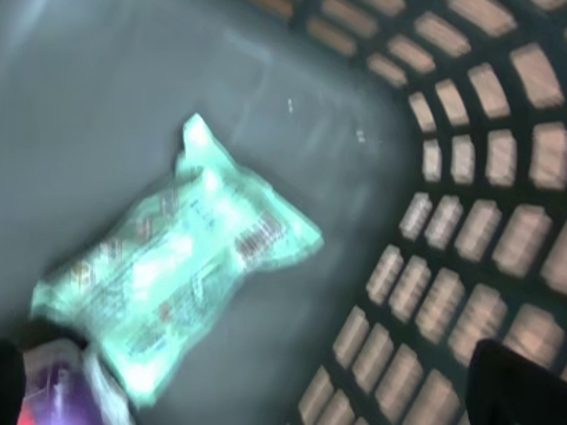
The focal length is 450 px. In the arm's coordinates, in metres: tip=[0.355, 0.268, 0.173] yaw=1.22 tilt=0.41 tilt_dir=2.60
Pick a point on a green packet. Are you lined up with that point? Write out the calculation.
Green packet: at (144, 291)
Going straight down, the gripper lands at: (214, 255)
Offset right in the image ~ -0.035 m
Offset up in the image ~ -0.018 m
Image right, in the arm's axes = (cos(yaw), sin(yaw)) = (cos(1.22), sin(1.22)) = (0.344, 0.939)
Image up, in the arm's axes = (-sin(yaw), cos(yaw)) = (-0.939, 0.344)
Move = offset right * image right + offset up * image up = -0.035 * (0.344, 0.939) + (-0.018) * (-0.939, 0.344) = (0.005, -0.039) m
Goal = tip + move = (0.355, 0.268) + (0.005, -0.039) = (0.360, 0.229) m
Distance to move = sqrt(0.005**2 + (-0.039)**2) = 0.039 m
Lined up (within 0.02 m)? 0.039 >= 0.02, so no
